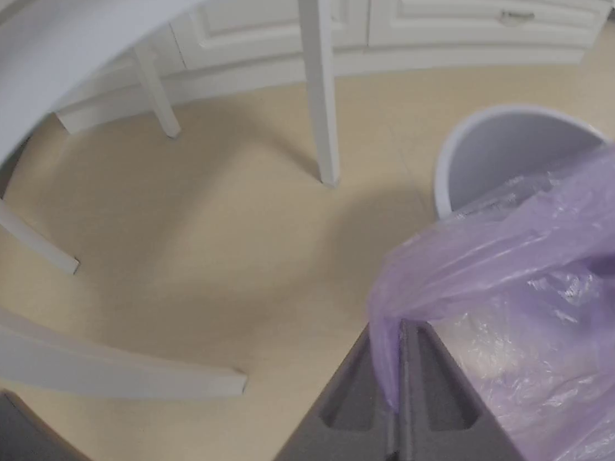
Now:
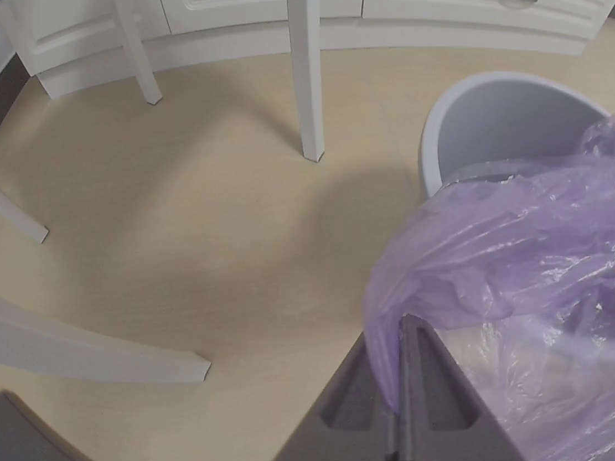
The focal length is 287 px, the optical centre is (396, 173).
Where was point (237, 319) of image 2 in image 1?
[270, 336]
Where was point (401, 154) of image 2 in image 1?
[413, 174]
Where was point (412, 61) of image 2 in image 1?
[418, 84]
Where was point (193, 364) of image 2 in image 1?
[230, 379]
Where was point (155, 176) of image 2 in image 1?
[182, 206]
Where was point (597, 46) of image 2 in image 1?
[596, 51]
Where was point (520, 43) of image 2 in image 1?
[520, 58]
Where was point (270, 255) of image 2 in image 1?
[297, 276]
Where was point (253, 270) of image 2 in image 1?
[282, 290]
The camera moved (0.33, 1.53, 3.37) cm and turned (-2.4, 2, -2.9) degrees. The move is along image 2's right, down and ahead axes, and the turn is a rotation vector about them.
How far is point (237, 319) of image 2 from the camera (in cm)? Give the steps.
Same point in image 1: (270, 336)
Lens distortion: too large to triangulate
Depth by eye: about 29.2 cm
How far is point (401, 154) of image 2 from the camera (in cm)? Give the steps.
Same point in image 1: (413, 174)
Lens distortion: small
With the camera's turn undone = (413, 174) rotated by (2.4, -2, 2.9) degrees = (403, 163)
Disparity in y = 163 - 154 = 9 px, too small to triangulate
Depth by eye: about 47.9 cm
